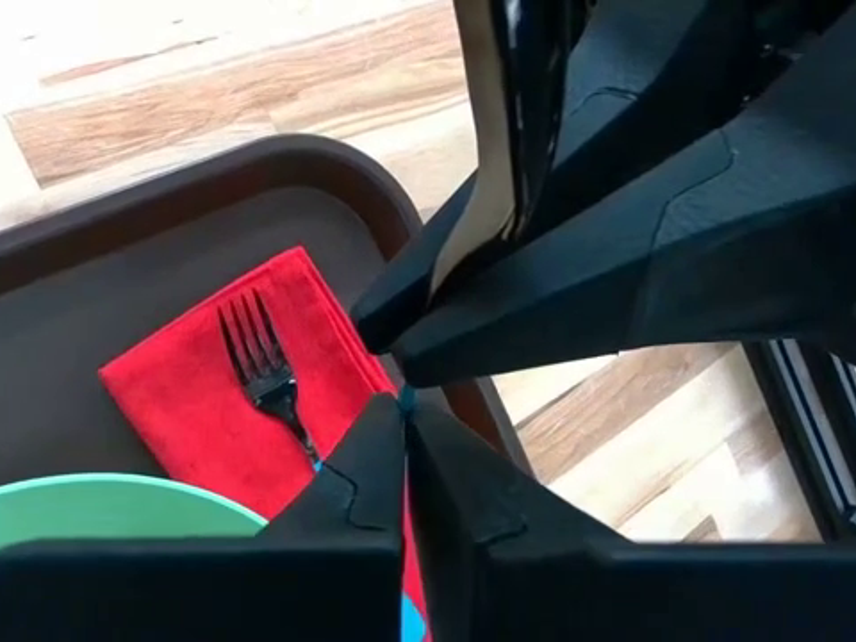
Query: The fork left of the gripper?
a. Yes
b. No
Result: a.
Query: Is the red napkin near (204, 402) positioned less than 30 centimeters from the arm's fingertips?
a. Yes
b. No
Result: a.
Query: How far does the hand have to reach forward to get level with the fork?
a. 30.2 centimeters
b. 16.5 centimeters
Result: b.
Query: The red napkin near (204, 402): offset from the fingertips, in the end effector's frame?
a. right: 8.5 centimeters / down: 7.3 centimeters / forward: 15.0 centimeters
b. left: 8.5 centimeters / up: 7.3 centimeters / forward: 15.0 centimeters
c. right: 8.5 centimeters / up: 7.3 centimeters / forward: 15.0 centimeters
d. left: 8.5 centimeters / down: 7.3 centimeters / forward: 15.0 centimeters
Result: d.
